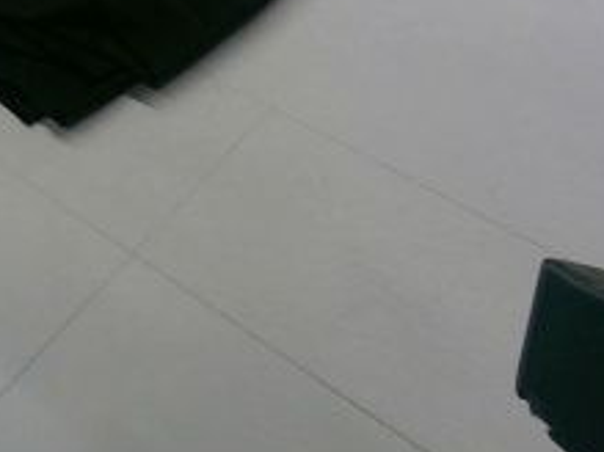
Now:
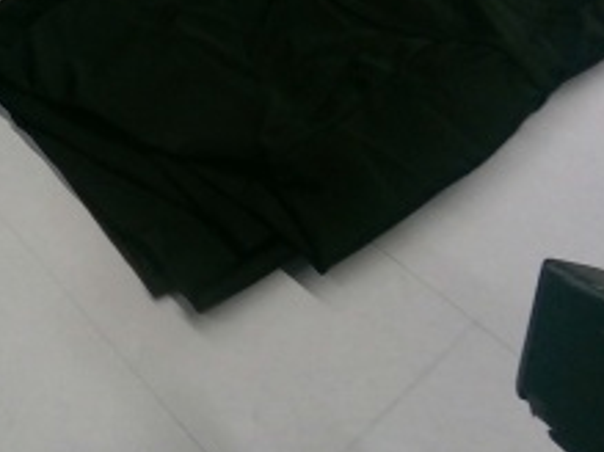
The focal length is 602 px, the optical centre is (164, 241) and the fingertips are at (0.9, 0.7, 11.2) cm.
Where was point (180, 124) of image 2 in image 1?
out of view
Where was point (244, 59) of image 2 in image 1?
out of view
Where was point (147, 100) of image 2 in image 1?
out of view
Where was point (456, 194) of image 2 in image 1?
[251, 28]
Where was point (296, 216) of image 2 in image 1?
[131, 49]
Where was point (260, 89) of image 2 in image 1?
out of view
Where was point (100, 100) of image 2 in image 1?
out of view
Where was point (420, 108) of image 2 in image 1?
out of view
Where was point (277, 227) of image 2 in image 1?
[117, 60]
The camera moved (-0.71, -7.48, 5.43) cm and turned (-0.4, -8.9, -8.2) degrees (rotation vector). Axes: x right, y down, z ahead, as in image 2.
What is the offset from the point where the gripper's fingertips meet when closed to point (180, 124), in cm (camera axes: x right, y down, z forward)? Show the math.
Match in image 1: out of view, so can't triangulate
Depth ≈ 22.7 cm
Right of the camera = (x - centre x) * depth / focal length = (180 - 164) * 22.7 / 602 = 0.6 cm
Down from the camera = (y - centre y) * depth / focal length = (124 - 241) * 22.7 / 602 = -4.4 cm
Offset = (right, down, depth) - fingertips = (0.6, -4.4, 22.7) - (0.9, 0.7, 11.2) = (-0.3, -5.1, 11.5) cm
Between the fingers? no
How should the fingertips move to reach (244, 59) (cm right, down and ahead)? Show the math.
Match in image 1: out of view, so can't triangulate
Depth ≈ 24.7 cm
Right of the camera = (x - centre x) * depth / focal length = (244 - 164) * 24.7 / 602 = 3.3 cm
Down from the camera = (y - centre y) * depth / focal length = (59 - 241) * 24.7 / 602 = -7.5 cm
Offset = (right, down, depth) - fingertips = (3.3, -7.5, 24.7) - (0.9, 0.7, 11.2) = (2.4, -8.2, 13.5) cm
Between the fingers? no
